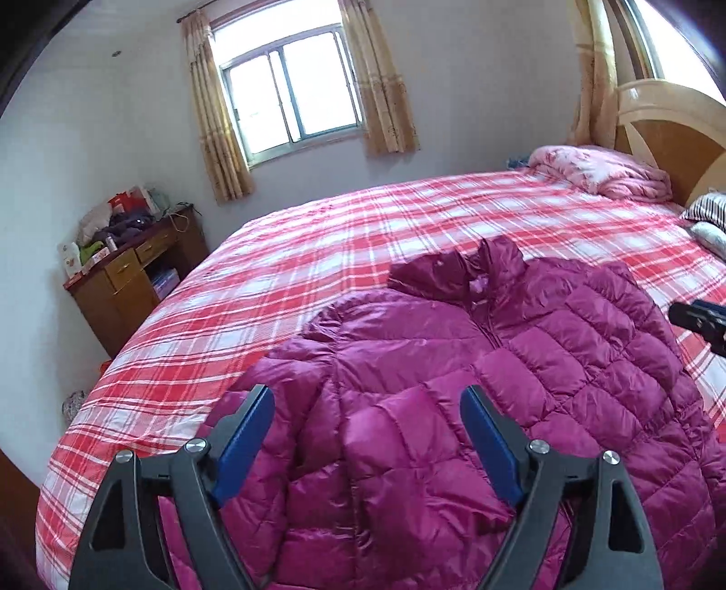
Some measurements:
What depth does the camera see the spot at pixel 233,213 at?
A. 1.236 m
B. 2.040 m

B.

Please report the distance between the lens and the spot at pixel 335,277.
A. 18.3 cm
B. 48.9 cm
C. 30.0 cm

B.

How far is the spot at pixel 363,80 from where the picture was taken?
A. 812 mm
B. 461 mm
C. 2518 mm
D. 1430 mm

D.

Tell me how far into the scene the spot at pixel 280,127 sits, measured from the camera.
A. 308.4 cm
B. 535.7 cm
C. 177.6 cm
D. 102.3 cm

C.

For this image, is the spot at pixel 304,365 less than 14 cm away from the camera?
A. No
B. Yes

A.

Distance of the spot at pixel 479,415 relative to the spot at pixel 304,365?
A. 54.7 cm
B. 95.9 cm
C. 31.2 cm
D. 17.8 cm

D.

